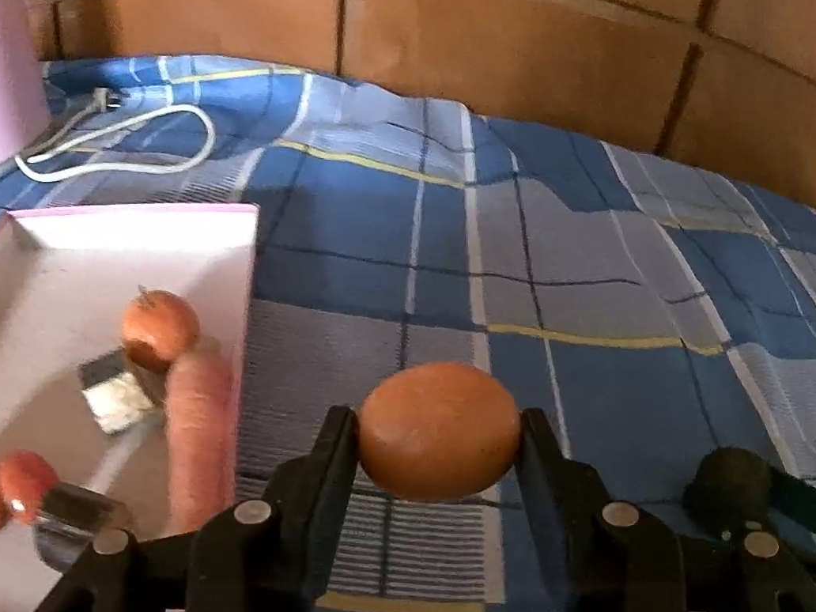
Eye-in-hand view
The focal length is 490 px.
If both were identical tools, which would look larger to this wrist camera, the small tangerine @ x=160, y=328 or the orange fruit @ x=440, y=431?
the orange fruit
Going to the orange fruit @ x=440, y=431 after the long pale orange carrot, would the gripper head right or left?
right
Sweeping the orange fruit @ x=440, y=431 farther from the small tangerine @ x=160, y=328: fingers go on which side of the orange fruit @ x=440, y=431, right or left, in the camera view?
left
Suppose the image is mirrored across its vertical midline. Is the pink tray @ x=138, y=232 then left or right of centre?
right
